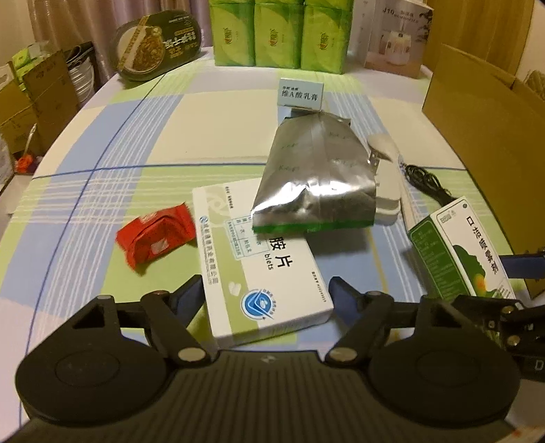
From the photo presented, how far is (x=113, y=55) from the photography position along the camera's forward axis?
0.315 metres

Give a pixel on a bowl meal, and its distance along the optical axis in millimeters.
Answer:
(159, 46), 372 millimeters

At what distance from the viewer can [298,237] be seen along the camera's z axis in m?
0.170

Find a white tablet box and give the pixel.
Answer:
(259, 261)

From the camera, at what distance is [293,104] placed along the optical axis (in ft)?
0.669

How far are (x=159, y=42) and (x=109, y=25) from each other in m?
1.129

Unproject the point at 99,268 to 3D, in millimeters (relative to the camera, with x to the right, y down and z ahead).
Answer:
(-141, 39, 175)

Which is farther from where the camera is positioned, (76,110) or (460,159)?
(76,110)

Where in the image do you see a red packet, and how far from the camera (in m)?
(157, 236), 0.179 m

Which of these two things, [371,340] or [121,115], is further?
[121,115]

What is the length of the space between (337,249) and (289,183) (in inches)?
2.63

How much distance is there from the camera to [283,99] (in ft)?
0.668

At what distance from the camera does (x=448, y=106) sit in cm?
28.1

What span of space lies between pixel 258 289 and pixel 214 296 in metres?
0.027

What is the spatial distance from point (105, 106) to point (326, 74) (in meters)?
0.395

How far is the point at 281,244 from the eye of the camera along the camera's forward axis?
16.7 centimetres

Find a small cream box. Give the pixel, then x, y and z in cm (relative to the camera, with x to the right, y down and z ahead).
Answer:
(301, 96), at (2.5, -10.5, 20.0)

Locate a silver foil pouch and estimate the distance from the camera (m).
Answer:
[318,177], 0.167 m

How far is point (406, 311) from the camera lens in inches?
3.38

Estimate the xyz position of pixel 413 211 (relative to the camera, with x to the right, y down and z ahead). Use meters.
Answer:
(0.135, -0.009, 0.222)

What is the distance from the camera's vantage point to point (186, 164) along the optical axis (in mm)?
253

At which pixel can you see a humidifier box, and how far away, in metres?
[398, 35], 0.378 metres

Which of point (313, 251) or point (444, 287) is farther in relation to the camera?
point (313, 251)
